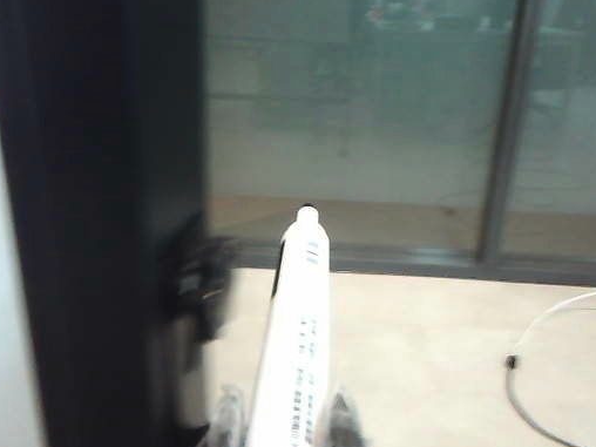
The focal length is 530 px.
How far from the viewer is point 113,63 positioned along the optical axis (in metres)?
0.093

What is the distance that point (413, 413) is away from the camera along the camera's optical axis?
1.287 meters

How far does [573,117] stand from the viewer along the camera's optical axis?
1636 mm

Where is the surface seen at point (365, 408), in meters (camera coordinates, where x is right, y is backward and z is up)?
(0.163, -1.295, -0.444)

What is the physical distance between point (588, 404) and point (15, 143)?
157.6 cm

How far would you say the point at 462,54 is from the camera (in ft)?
5.083

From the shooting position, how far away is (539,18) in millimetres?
1498

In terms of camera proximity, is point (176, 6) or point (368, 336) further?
point (368, 336)

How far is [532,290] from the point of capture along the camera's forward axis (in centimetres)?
184.5

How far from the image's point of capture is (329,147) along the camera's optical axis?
5.459ft

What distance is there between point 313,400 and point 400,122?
1604 millimetres

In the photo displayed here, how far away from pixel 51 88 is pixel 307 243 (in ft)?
0.254

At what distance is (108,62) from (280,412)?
68 mm

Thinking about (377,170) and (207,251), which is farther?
(377,170)

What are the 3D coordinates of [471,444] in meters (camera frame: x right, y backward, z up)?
(0.392, -1.211, -0.498)

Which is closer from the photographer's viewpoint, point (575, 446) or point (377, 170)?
point (575, 446)

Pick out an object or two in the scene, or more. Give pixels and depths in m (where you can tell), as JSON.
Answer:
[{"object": "dark blurred fitting", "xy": [192, 284], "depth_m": 0.119}, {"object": "pen", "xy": [296, 331], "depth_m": 0.115}, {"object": "white cable", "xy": [557, 305]}]

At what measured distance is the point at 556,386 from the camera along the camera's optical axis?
1.424 metres
